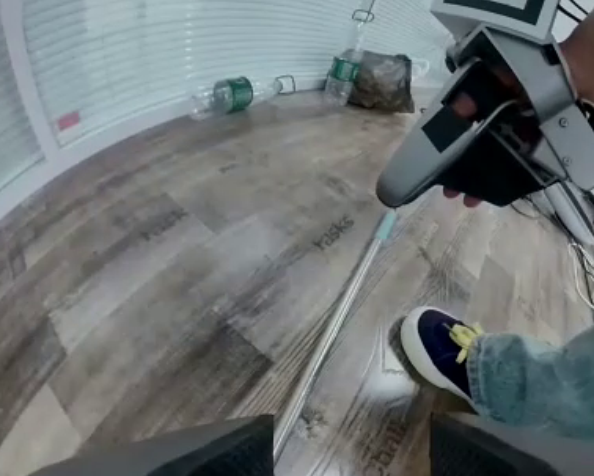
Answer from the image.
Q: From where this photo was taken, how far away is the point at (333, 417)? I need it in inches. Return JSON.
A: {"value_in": 8.6}
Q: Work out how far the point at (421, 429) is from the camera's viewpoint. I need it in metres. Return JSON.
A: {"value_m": 0.205}
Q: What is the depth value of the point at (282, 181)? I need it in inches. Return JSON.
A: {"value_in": 19.1}
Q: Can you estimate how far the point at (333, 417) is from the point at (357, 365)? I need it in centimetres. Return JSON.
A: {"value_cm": 7.2}
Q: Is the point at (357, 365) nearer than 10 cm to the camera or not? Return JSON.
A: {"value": false}
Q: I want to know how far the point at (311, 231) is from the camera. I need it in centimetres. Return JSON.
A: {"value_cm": 40.4}
